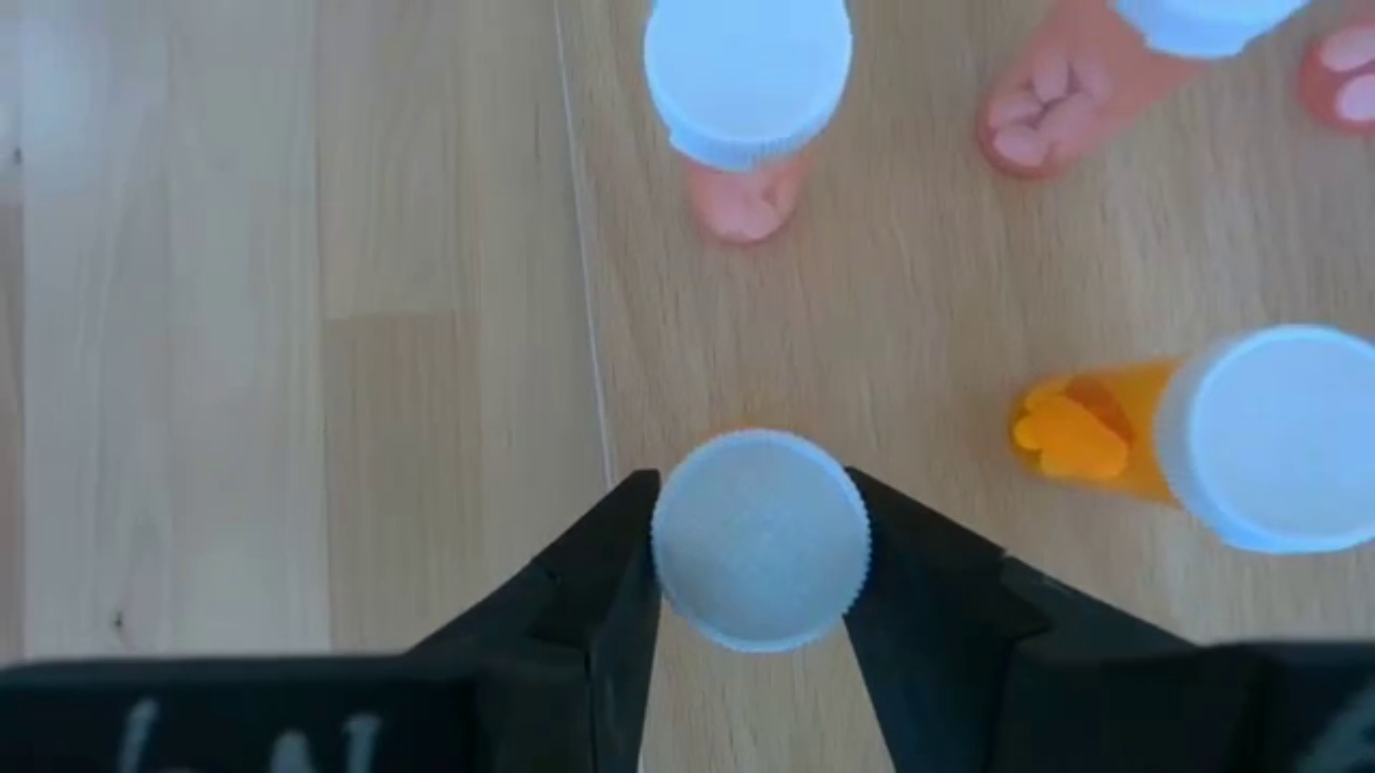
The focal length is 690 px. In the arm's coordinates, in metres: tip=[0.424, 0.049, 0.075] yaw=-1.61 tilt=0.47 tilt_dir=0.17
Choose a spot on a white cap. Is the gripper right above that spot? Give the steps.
White cap: pixel (761, 516)
Going straight down, the gripper lands at: (753, 499)
Gap right in the picture ≈ 0.001 m
Gap up in the picture ≈ 0.000 m
Picture right, in the arm's axes = (cos(yaw), sin(yaw)) = (cos(-1.61), sin(-1.61)) = (-0.039, -0.999)
Picture up, in the arm's axes = (-sin(yaw), cos(yaw)) = (0.999, -0.039)
Move = gap right × picture right + gap up × picture up = 0.001 × (-0.039, -0.999) + 0.000 × (0.999, -0.039) = (0.000, -0.001) m
Goal = tip + move = (0.424, 0.049) + (0.000, -0.001) = (0.424, 0.048) m
Distance to move = √(0.000² + (-0.001)²) = 0.001 m
Lined up (within 0.02 m)? 0.001 < 0.02, so yes
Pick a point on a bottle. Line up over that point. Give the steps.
Bottle: pixel (1109, 54)
Going straight down, the gripper lands at: (753, 499)
Gap right in the picture ≈ 0.052 m
Gap up in the picture ≈ 0.065 m
Picture right, in the arm's axes = (cos(yaw), sin(yaw)) = (cos(-1.61), sin(-1.61)) = (-0.039, -0.999)
Picture up, in the arm's axes = (-sin(yaw), cos(yaw)) = (0.999, -0.039)
Move = gap right × picture right + gap up × picture up = 0.052 × (-0.039, -0.999) + 0.065 × (0.999, -0.039) = (0.063, -0.054) m
Goal = tip + move = (0.424, 0.049) + (0.063, -0.054) = (0.487, -0.005) m
Distance to move = √(0.063² + (-0.054)²) = 0.083 m
Lined up already (within 0.02 m)? 0.083 ≥ 0.02, so no
